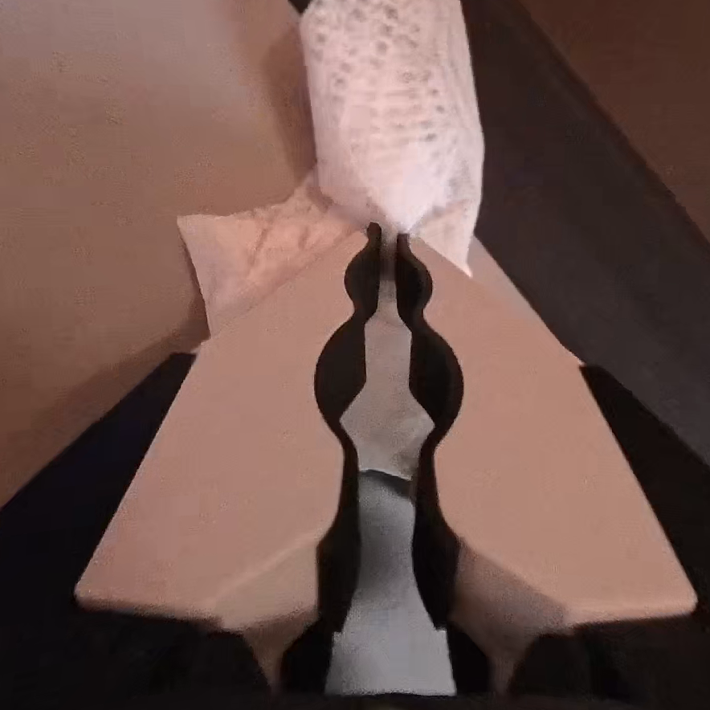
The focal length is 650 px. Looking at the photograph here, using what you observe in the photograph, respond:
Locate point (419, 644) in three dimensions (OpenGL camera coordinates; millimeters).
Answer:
(15, -64, -152)

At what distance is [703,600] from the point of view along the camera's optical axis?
65 millimetres

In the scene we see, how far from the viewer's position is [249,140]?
0.152 metres

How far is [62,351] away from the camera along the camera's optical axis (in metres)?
0.149

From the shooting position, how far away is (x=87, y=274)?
0.150m

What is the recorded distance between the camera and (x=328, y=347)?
9.9 centimetres

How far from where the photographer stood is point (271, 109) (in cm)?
15.3

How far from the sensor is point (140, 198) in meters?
0.151

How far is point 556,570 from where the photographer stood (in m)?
0.068

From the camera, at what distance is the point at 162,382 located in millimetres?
93

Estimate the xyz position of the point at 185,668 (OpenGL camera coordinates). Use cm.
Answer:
(-1.5, -2.8, -6.3)

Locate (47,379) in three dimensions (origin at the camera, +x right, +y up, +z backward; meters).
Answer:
(-0.068, -0.004, -0.149)
